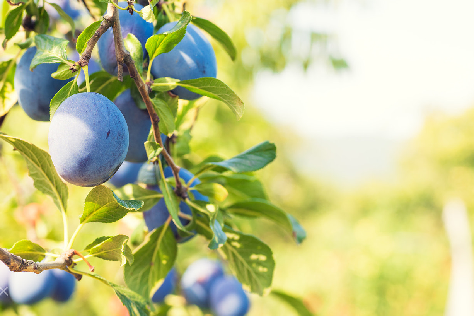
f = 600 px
What's the depth to the green leaf at (x=40, y=169)?
Options: 153.4 centimeters | 69.8 centimeters | 31.7 centimeters

31.7 centimeters

Give me the range from the camera to the ripe blue plum at (x=87, y=139).
Options: 7.4 centimeters | 14.0 centimeters | 26.4 centimeters | 49.9 centimeters

26.4 centimeters

From the ripe blue plum at (x=87, y=139), how far is the green leaf at (x=40, y=169)?
Options: 22.6 centimeters | 12.3 centimeters | 6.7 centimeters | 3.6 centimeters

6.7 centimeters

Distance between pixel (x=153, y=245) and pixel (x=180, y=64) please
Options: 11.3 centimeters | 5.6 centimeters

11.3 centimeters

What's the distance to pixel (x=180, y=64) from the camera position?
Options: 68.9 centimeters | 32.0 centimeters

32.0 centimeters

I'd like the distance from the camera to pixel (x=153, y=245).
Options: 36.0 centimeters | 24.2 centimeters

36.0 centimeters

What's the distance from my viewpoint to pixel (x=85, y=161)?
Options: 7.1 centimeters | 26.6 centimeters | 3.7 centimeters | 13.8 centimeters

26.6 centimeters

what depth is pixel (x=166, y=257) at
Options: 36.7 centimeters | 20.8 centimeters

36.7 centimeters

